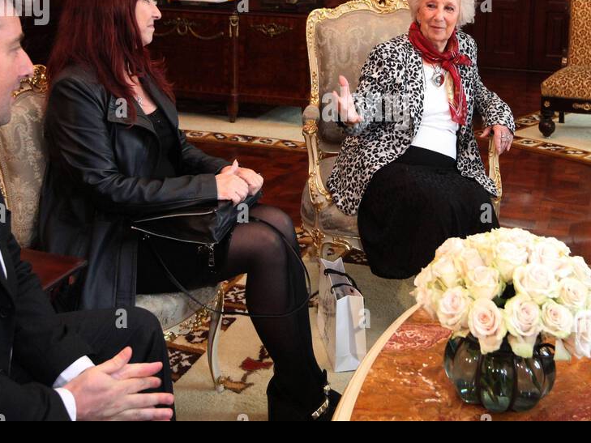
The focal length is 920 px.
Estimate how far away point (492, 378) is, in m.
1.84
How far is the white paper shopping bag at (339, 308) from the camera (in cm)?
282.6
